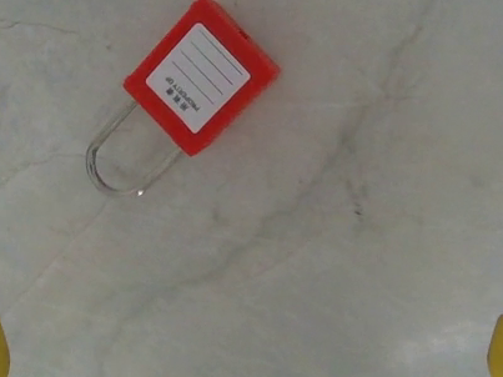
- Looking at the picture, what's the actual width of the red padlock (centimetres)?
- approximately 3.8 centimeters
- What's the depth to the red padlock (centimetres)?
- approximately 17.5 centimeters
